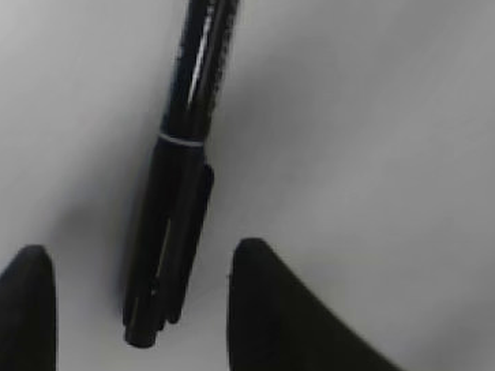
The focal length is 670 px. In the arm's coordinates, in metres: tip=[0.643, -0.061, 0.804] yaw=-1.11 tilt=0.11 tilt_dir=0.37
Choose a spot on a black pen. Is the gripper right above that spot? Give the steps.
Black pen: pixel (203, 82)
Going straight down, the gripper lands at: (143, 254)
Offset right in the image ≈ 0.012 m
Offset up in the image ≈ 0.035 m
Image right, in the arm's axes = (cos(yaw), sin(yaw)) = (cos(-1.11), sin(-1.11)) = (0.445, -0.896)
Image up, in the arm's axes = (-sin(yaw), cos(yaw)) = (0.896, 0.445)
Move = offset right × image right + offset up × image up = 0.012 × (0.445, -0.896) + 0.035 × (0.896, 0.445) = (0.037, 0.005) m
Goal = tip + move = (0.643, -0.061) + (0.037, 0.005) = (0.680, -0.056) m
Distance to move = √(0.037² + 0.005²) = 0.037 m
Lined up (within 0.02 m)? 0.037 ≥ 0.02, so no
